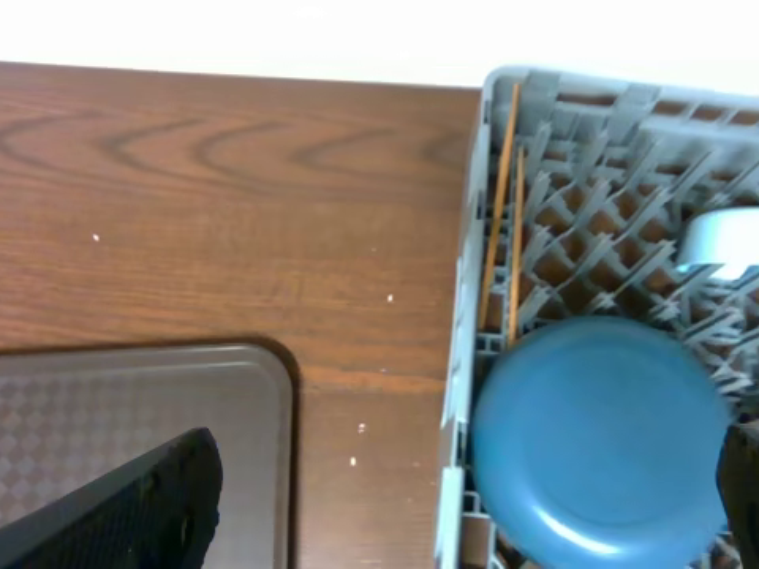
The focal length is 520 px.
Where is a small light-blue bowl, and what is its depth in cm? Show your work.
Position in the image: (755, 242)
Edge pixels: (754, 207), (754, 266)
Size in the image = 266 - 207 = 59 px
Real size ≈ 4.7 cm
Depth = focal length * real size / size in the image = 520 * 4.7 / 59 = 41.4 cm
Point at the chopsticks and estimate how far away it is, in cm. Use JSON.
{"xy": [517, 225], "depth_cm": 49.7}
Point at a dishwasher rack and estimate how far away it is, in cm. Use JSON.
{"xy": [589, 127], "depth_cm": 52.1}
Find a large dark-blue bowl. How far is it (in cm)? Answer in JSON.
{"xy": [596, 443], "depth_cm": 35.1}
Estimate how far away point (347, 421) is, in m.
0.45
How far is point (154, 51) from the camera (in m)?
0.54
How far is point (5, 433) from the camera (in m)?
0.42
